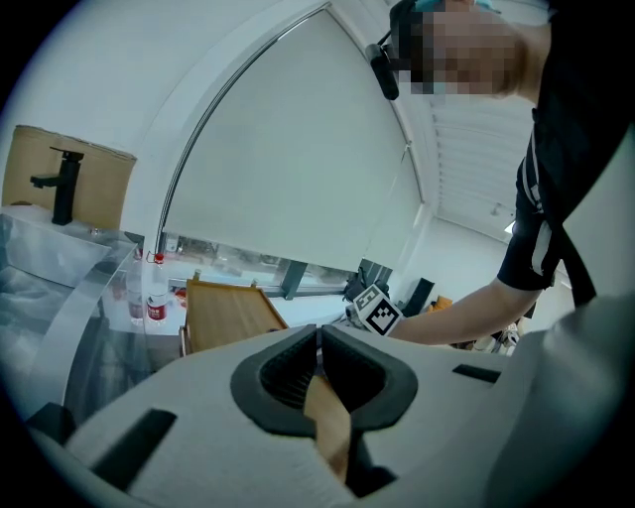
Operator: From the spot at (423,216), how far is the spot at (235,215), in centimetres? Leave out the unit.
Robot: 369
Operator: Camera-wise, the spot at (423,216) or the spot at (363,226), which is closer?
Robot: spot at (363,226)
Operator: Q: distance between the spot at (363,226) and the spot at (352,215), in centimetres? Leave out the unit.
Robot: 26
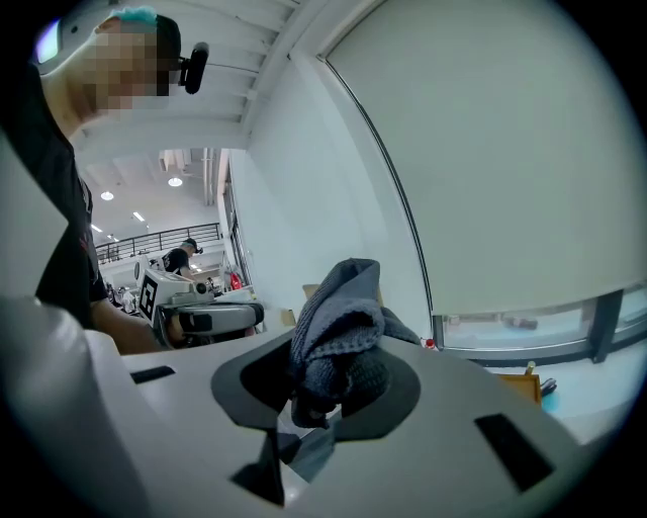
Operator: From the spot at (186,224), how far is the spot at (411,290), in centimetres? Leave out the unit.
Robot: 754
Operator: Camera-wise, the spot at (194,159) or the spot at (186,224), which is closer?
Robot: spot at (194,159)
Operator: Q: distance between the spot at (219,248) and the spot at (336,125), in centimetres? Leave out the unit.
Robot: 688
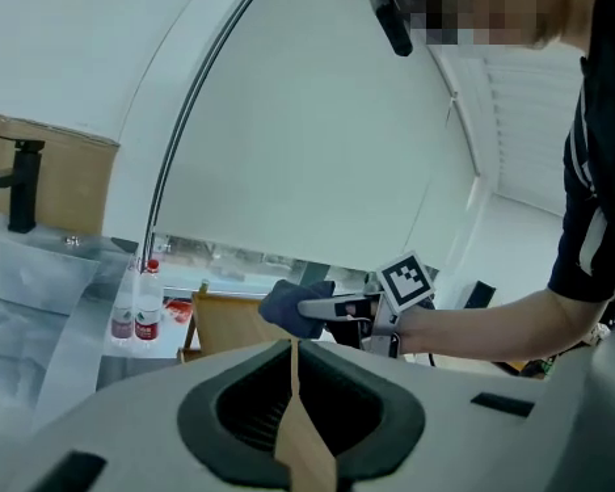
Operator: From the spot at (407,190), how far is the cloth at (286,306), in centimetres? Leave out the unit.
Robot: 144
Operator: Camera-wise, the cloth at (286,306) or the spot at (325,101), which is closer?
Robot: cloth at (286,306)
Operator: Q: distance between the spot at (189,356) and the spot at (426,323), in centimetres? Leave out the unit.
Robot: 64
